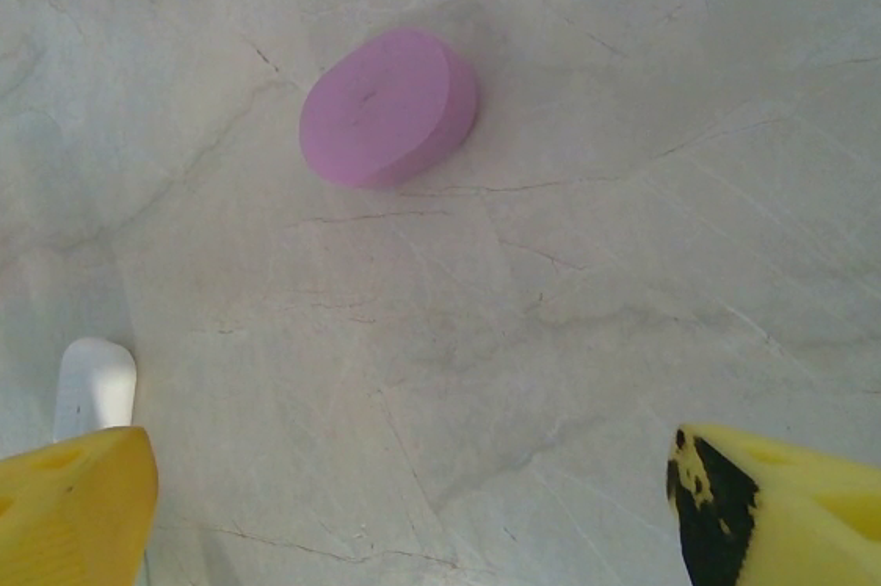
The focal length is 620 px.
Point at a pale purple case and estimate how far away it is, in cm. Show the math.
Position in the image: (392, 110)
Edge pixels: (310, 163), (463, 61)
Span in pixels = sqrt((463 - 310)^2 + (163 - 61)^2) = 184 px
Real span: about 5.9 cm
Depth = focal length * real span / span in pixels = 620 * 5.9 / 184 = 19.9 cm
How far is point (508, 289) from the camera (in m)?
0.187
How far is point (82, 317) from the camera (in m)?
0.318
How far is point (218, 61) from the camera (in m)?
0.270
